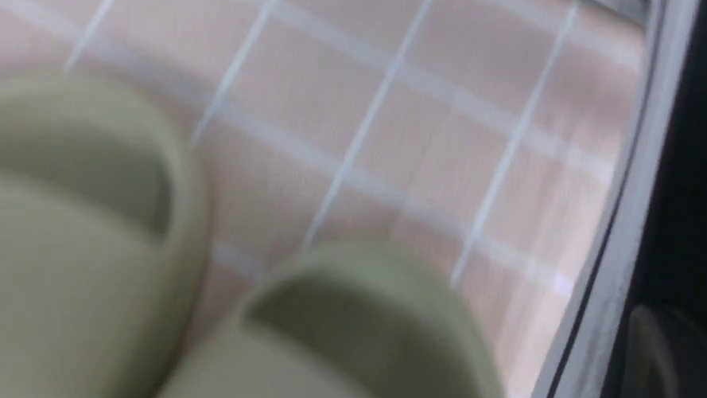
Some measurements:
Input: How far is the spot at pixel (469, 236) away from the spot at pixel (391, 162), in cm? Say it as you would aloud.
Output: Four centimetres
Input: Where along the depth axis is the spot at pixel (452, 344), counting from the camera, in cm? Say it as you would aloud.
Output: Twenty-two centimetres
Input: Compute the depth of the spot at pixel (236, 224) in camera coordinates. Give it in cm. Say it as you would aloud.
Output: Twenty-five centimetres
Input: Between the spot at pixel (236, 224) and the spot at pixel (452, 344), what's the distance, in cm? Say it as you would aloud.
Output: Eight centimetres
